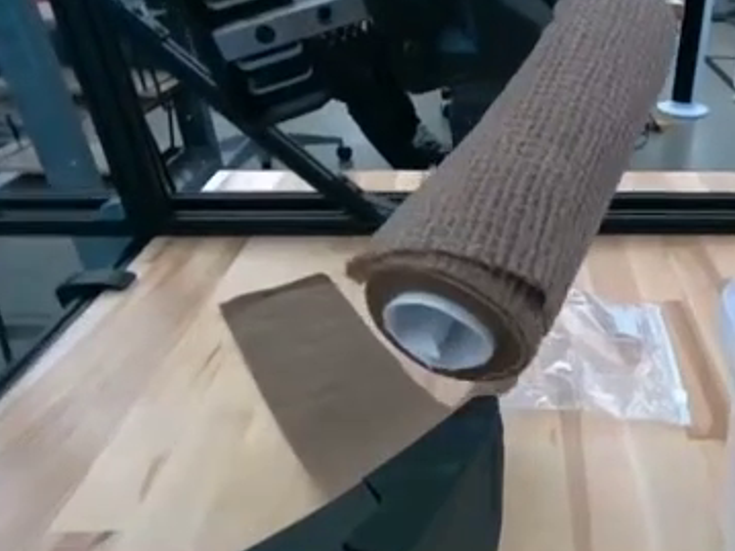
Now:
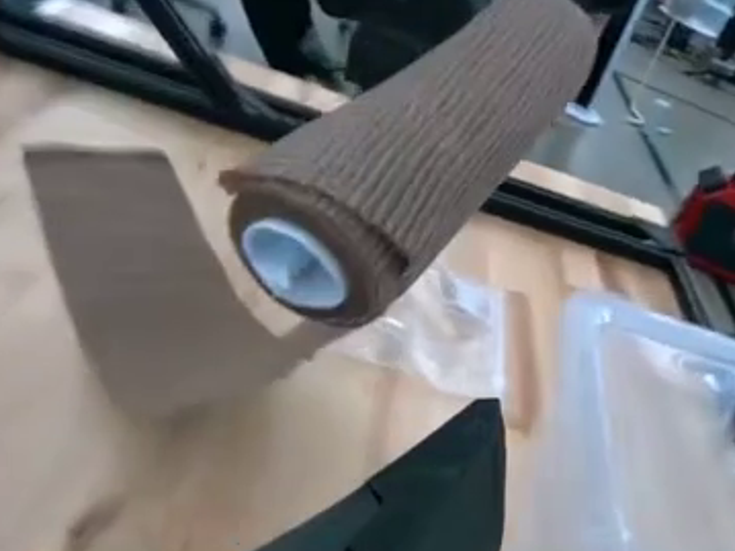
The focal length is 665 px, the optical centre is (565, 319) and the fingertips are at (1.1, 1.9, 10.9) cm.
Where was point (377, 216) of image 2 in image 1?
[499, 256]
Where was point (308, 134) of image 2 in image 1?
[414, 201]
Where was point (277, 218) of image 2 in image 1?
[408, 291]
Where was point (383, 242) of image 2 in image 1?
[513, 281]
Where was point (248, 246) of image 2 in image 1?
[391, 327]
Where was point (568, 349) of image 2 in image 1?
out of view
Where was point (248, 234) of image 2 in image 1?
[388, 315]
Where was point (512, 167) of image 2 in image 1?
[624, 170]
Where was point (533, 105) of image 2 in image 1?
[624, 94]
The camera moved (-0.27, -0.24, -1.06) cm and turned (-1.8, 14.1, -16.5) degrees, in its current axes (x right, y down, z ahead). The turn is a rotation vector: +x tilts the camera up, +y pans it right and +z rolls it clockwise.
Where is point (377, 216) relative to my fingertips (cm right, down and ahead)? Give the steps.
Same point in image 1: (499, 256)
Lens distortion: small
Corrected for the turn = (499, 256) rotated by (1.8, -14.1, 16.5) degrees = (353, 190)
Disparity in y = 190 - 216 = -26 px
Pixels from centre = 190 - 319 = -129 px
Depth = (focal length × move down - pixels from centre × move ahead) / disparity = (665 × (-0.24) - (-129) × (-1.06)) / (-26) = (-159.6 - 136.74) / (-26) = -296.34 / (-26) = 11.4 cm
Right of the camera = (x - centre x) × depth / focal length = (377 - 565) × 11.4 / 665 = -3.2 cm
Down from the camera = (y - centre y) × depth / focal length = (216 - 319) × 11.4 / 665 = -1.8 cm
Offset = (right, down, depth) - fingertips = (-3.2, -1.8, 11.4) - (1.1, 1.9, 10.9) = (-4.3, -3.7, 0.5) cm
Between the fingers? no
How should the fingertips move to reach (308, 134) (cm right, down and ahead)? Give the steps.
Same point in image 1: (414, 201)
Lens distortion: small
Corrected for the turn = (414, 201) rotated by (1.8, -14.1, 16.5) degrees = (277, 102)
Disparity in y = 102 - 134 = -32 px
Pixels from centre = 102 - 319 = -217 px
Depth = (focal length × move down - pixels from centre × move ahead) / disparity = (665 × (-0.24) - (-217) × (-1.06)) / (-32) = (-159.6 - 230.02) / (-32) = -389.62 / (-32) = 12.2 cm
Right of the camera = (x - centre x) × depth / focal length = (308 - 565) × 12.2 / 665 = -4.7 cm
Down from the camera = (y - centre y) × depth / focal length = (134 - 319) × 12.2 / 665 = -3.4 cm
Offset = (right, down, depth) - fingertips = (-4.7, -3.4, 12.2) - (1.1, 1.9, 10.9) = (-5.8, -5.3, 1.3) cm
Between the fingers? no
